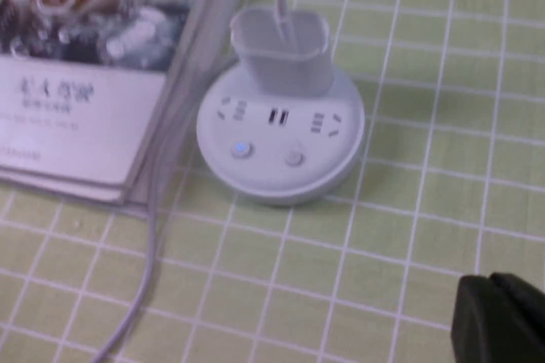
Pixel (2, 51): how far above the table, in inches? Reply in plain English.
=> Its height is 1.4 inches.
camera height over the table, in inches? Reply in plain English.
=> The camera is at 13.5 inches.
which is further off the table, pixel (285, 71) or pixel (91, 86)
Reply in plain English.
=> Pixel (285, 71) is higher.
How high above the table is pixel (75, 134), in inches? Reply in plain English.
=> It's 1.4 inches up.
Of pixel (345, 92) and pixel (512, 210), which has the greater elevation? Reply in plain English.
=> Pixel (345, 92) is higher.
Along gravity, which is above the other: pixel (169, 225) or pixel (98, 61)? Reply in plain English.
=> It's pixel (98, 61).
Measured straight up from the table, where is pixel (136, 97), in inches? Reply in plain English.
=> Its height is 1.3 inches.
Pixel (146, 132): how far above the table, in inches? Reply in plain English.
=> Its height is 1.2 inches.
